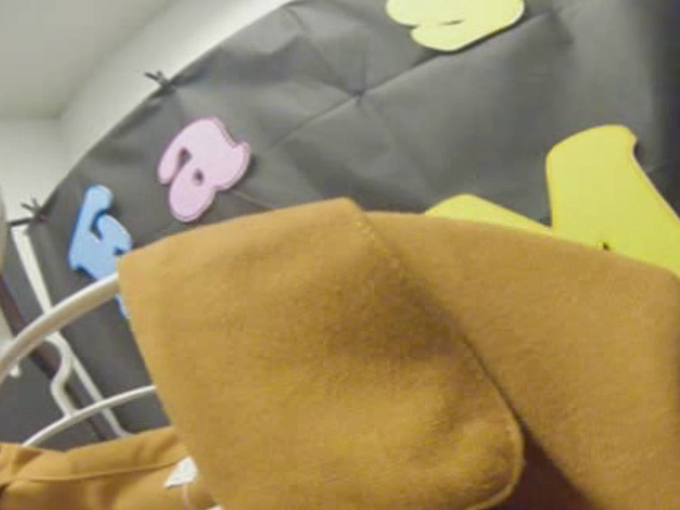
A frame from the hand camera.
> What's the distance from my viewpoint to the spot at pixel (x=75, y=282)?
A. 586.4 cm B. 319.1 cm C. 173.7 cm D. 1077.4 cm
C
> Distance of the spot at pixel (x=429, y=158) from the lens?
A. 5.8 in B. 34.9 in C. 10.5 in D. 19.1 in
B
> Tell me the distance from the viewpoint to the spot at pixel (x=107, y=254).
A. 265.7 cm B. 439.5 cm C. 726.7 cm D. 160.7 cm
D
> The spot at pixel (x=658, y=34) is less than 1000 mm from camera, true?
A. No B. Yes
B
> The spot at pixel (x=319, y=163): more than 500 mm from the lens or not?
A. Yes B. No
A
